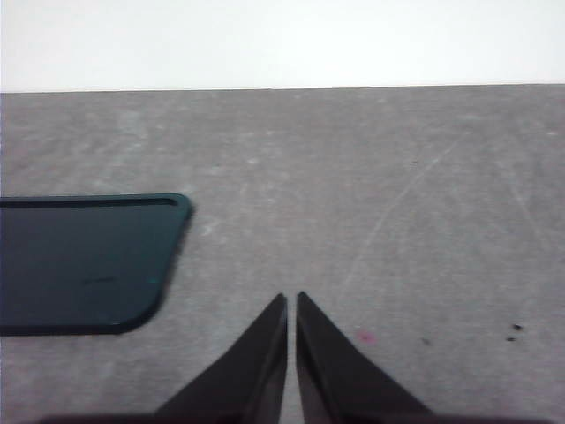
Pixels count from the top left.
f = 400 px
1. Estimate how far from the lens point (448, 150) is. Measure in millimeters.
~481 millimeters
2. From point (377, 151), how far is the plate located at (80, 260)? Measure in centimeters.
~33.6 centimeters
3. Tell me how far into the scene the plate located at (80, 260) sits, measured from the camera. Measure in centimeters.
~31.5 centimeters
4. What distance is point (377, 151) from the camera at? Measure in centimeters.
~48.1 centimeters
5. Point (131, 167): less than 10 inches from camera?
no
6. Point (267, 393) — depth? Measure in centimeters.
~8.7 centimeters
